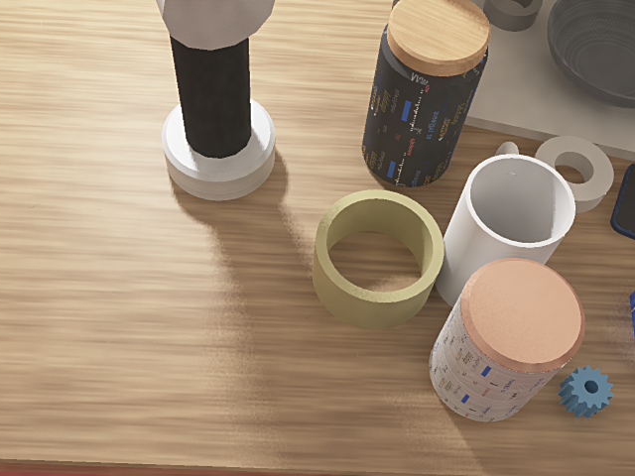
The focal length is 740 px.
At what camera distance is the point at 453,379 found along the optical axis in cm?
48.3

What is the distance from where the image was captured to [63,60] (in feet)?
2.15

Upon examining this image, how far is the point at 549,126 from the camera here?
636mm

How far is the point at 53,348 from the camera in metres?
0.53

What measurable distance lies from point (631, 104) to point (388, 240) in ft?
0.76

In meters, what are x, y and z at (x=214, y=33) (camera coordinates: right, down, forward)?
(-0.061, -0.122, 0.443)

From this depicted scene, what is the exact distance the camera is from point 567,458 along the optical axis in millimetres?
508

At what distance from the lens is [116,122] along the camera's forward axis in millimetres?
626

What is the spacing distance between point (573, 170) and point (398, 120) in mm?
184

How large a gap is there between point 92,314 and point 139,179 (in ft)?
0.40

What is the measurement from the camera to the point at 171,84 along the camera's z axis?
0.65 metres

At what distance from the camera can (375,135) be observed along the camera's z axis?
57.3 cm

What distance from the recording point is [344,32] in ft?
2.27

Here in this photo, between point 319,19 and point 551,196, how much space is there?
0.31 metres

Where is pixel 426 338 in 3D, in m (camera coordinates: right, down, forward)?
(0.079, 0.074, 0.546)

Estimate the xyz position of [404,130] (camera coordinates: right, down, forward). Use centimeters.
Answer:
(6.3, -7.9, 54.4)
